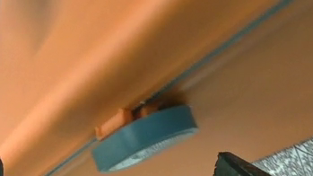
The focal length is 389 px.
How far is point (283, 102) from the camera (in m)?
0.167
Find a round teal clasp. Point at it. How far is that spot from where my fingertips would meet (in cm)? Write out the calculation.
Where the fingertips would meet: pixel (109, 158), depth: about 14.9 cm
Round teal clasp: pixel (144, 137), depth: about 13.6 cm
Forward = object depth - fingertip depth = 13.6 - 14.9 = -1.3 cm
Right of the fingertips: about 1.2 cm
Down from the fingertips: about -0.9 cm
Distance = sqrt(forward^2 + right^2 + down^2) = sqrt((-1.3)^2 + 1.2^2 + (-0.9)^2) = 2.0 cm
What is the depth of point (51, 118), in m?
0.151
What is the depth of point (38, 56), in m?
0.167
